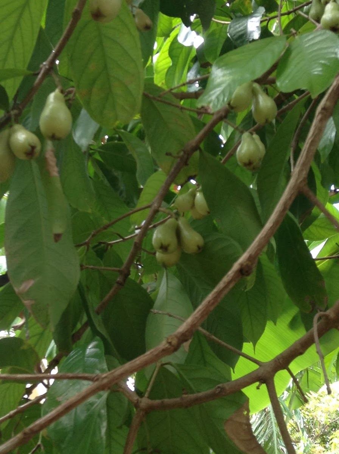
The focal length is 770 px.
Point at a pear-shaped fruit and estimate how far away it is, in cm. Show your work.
Pixel: (55, 117)
Edge pixels: (55, 139), (56, 88)
Apparent size = √((56 - 55)² + (139 - 88)²) = 51 px
Actual size ≈ 5.1 cm
Distance = focal length · actual size / apparent size = 770 · 5.1 / 51 = 77.0 cm
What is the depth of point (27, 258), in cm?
80.7
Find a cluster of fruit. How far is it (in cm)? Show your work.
Pixel: (180, 230)
Edge pixels: (162, 265), (200, 191)
Apparent size = √((200 - 162)² + (265 - 191)²) = 83 px
Actual size ≈ 10.9 cm
Distance = focal length · actual size / apparent size = 770 · 10.9 / 83 = 101.1 cm
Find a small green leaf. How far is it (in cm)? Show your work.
Pixel: (299, 268)
Edge pixels: (282, 221), (313, 308)
Apparent size = √((313 - 282)² + (308 - 221)²) = 92 px
Actual size ≈ 12.3 cm
Distance = focal length · actual size / apparent size = 770 · 12.3 / 92 = 102.9 cm
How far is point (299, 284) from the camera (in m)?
1.03
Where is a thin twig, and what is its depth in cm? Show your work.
Pixel: (211, 337)
Edge pixels: (150, 309), (262, 363)
Apparent size = √((262 - 150)² + (363 - 309)²) = 124 px
Actual size ≈ 13.6 cm
Distance = focal length · actual size / apparent size = 770 · 13.6 / 124 = 84.5 cm
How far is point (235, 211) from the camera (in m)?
0.98
